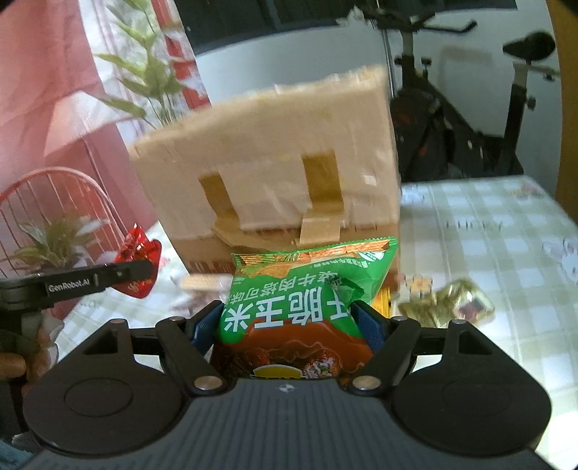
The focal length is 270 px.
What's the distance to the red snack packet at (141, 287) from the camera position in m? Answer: 0.207 metres
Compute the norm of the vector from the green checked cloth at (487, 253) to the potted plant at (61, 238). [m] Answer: 0.789 metres
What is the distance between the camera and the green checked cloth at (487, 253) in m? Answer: 0.268 metres
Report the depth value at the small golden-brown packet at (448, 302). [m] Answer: 0.235 metres
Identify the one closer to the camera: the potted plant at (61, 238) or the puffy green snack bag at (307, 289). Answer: the puffy green snack bag
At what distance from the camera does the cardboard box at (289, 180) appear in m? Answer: 0.230 metres
